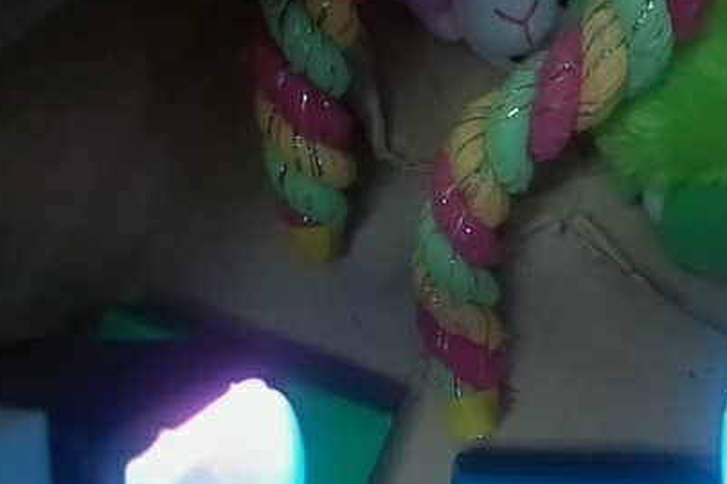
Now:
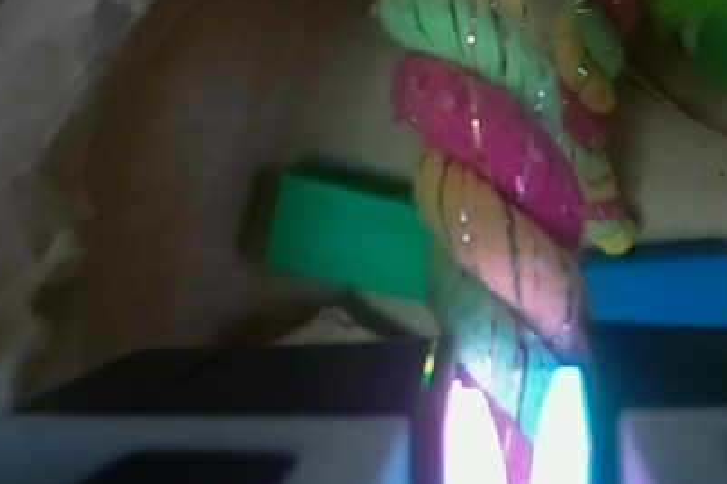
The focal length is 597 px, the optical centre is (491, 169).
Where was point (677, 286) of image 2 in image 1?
out of view
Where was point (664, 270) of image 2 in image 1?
out of view
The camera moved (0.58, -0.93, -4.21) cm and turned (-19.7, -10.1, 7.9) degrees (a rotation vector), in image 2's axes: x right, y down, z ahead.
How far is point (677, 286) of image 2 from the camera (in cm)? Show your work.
In image 1: out of view, so can't triangulate
Depth by eye ~ 17.5 cm
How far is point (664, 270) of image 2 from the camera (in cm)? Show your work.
In image 1: out of view, so can't triangulate
Depth by eye ~ 17.5 cm
